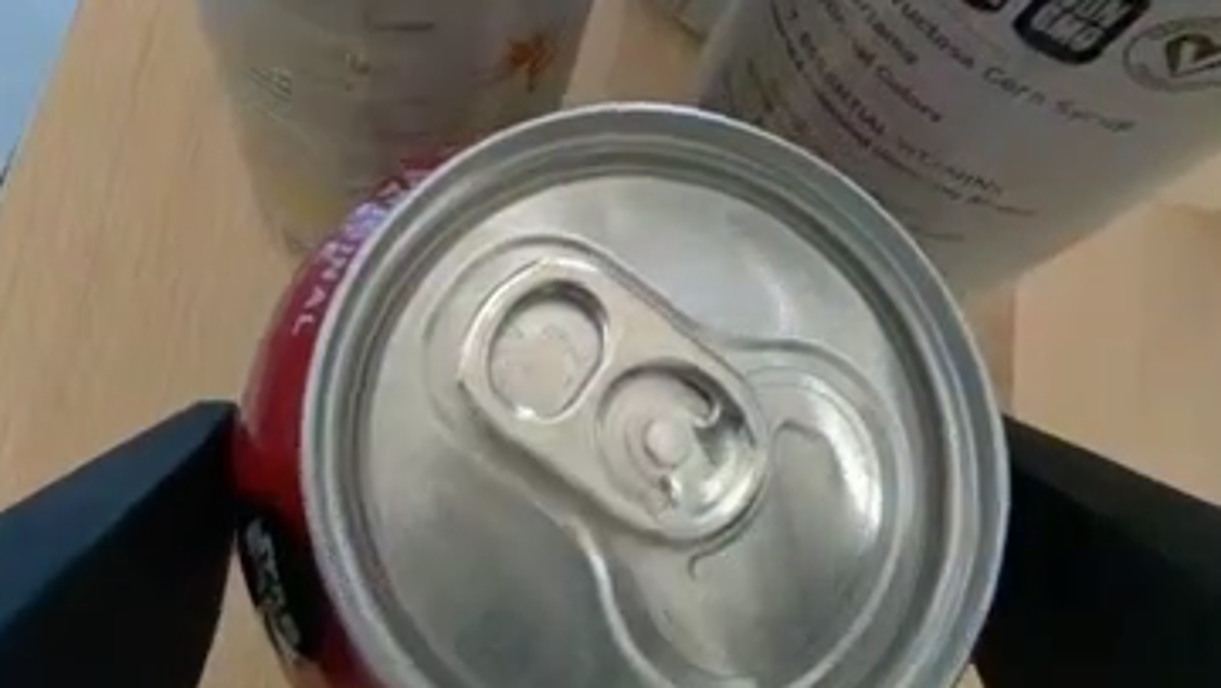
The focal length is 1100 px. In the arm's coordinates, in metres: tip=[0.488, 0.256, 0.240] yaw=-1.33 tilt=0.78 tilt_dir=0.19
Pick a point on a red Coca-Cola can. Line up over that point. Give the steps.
Red Coca-Cola can: at (608, 482)
Going straight down, the gripper lands at: (565, 447)
Error right in the image ≈ -0.002 m
Error up in the image ≈ -0.011 m
Image right, in the arm's axes = (cos(yaw), sin(yaw)) = (cos(-1.33), sin(-1.33)) = (0.238, -0.971)
Image up, in the arm's axes = (-sin(yaw), cos(yaw)) = (0.971, 0.238)
Move = error right · image right + error up · image up = -0.002 · (0.238, -0.971) + (-0.011) · (0.971, 0.238) = (-0.011, -0.001) m
Goal = tip + move = (0.488, 0.256) + (-0.011, -0.001) = (0.477, 0.255) m
Length of the move = √((-0.011)² + (-0.001)²) = 0.011 m
Lined up to begin with (within 0.02 m)? 0.011 < 0.02, so yes
